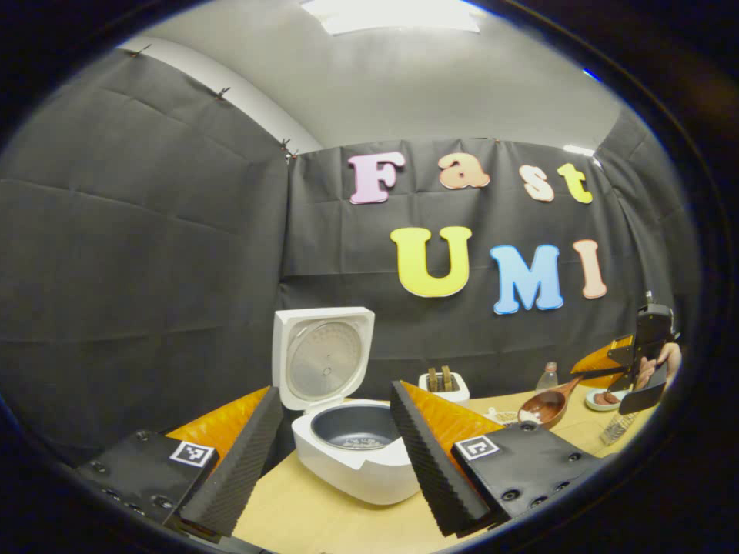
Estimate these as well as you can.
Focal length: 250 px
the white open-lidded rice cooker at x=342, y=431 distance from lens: 52.0 cm
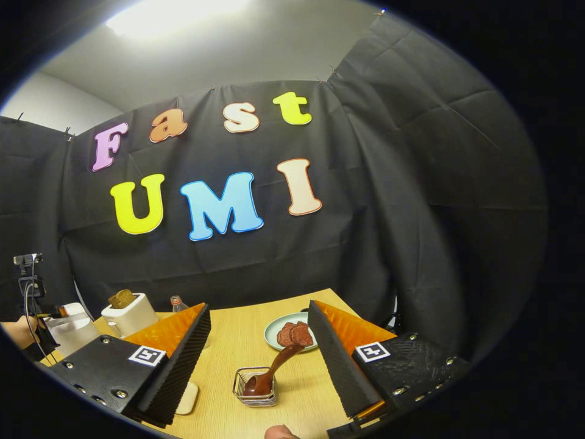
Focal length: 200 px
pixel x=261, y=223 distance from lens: 87.6 cm
